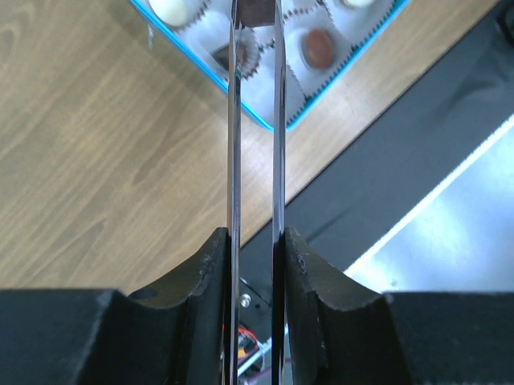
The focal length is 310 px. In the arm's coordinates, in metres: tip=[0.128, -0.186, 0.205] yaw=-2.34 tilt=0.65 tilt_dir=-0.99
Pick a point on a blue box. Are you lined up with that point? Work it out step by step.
Blue box: at (148, 16)
Where the gripper would land, going straight down: (227, 167)
Offset right in the picture ~ -0.062 m
Offset up in the picture ~ 0.132 m
Picture right, in the arm's axes = (cos(yaw), sin(yaw)) = (cos(-2.34), sin(-2.34)) = (-0.696, -0.718)
Picture up, in the arm's axes = (-sin(yaw), cos(yaw)) = (0.718, -0.696)
Move = offset right * picture right + offset up * picture up = -0.062 * (-0.696, -0.718) + 0.132 * (0.718, -0.696) = (0.138, -0.047) m
Goal = tip + move = (0.128, -0.186) + (0.138, -0.047) = (0.266, -0.233) m
Length of the move = sqrt(0.138**2 + (-0.047)**2) = 0.146 m
Lined up (within 0.02 m)? 0.146 >= 0.02, so no
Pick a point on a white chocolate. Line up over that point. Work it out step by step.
White chocolate: at (177, 14)
Where the gripper would land, going straight down: (227, 167)
Offset right in the picture ~ -0.041 m
Offset up in the picture ~ 0.145 m
Picture right, in the arm's axes = (cos(yaw), sin(yaw)) = (cos(-2.34), sin(-2.34)) = (-0.696, -0.718)
Picture up, in the arm's axes = (-sin(yaw), cos(yaw)) = (0.718, -0.696)
Move = offset right * picture right + offset up * picture up = -0.041 * (-0.696, -0.718) + 0.145 * (0.718, -0.696) = (0.133, -0.071) m
Goal = tip + move = (0.128, -0.186) + (0.133, -0.071) = (0.261, -0.257) m
Length of the move = sqrt(0.133**2 + (-0.071)**2) = 0.151 m
Already lined up (within 0.02 m)? 0.151 >= 0.02, so no
